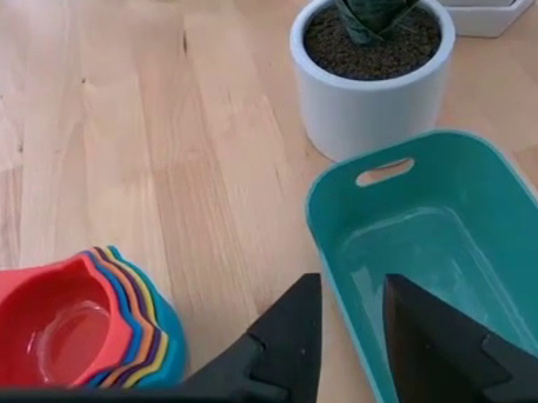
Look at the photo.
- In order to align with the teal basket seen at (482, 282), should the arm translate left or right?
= right
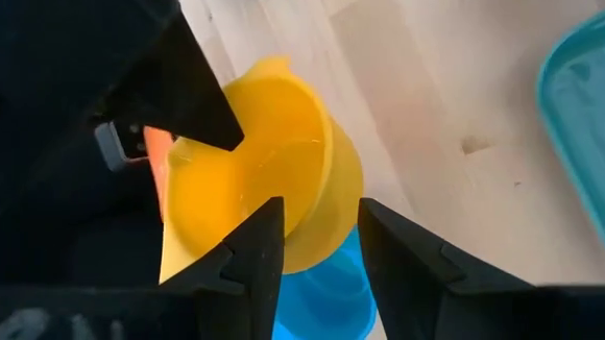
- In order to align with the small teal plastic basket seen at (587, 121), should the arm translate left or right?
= right
